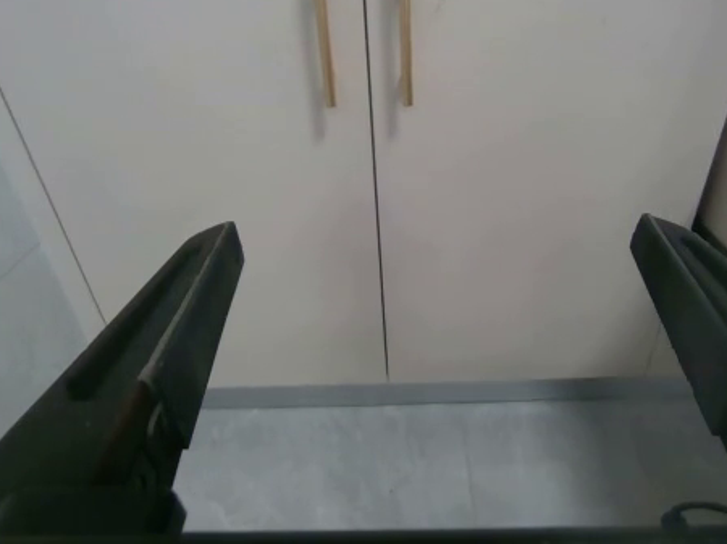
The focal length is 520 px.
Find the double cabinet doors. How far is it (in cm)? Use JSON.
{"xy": [532, 157], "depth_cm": 60.8}
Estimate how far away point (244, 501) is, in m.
0.808
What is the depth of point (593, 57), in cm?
54.3
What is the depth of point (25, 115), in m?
0.564
